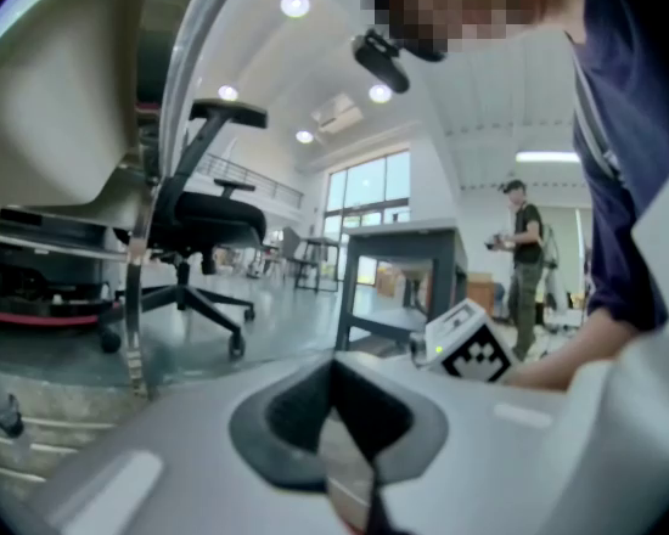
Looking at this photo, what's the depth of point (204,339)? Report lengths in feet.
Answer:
1.7
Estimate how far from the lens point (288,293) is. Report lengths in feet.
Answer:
6.7
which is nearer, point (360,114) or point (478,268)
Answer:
point (478,268)
